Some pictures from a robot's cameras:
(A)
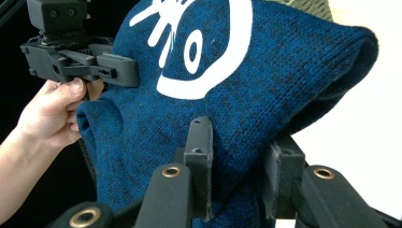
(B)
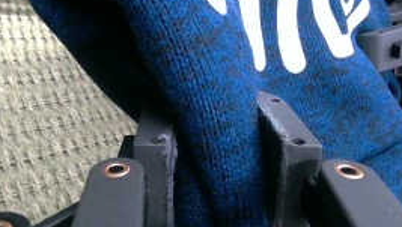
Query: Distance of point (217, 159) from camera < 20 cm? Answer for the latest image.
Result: yes
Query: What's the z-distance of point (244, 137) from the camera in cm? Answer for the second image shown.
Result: 8.3 cm.
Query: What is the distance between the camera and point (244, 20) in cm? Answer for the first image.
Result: 9.3 cm.
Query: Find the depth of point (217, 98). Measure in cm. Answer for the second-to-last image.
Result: 9.3 cm, roughly.
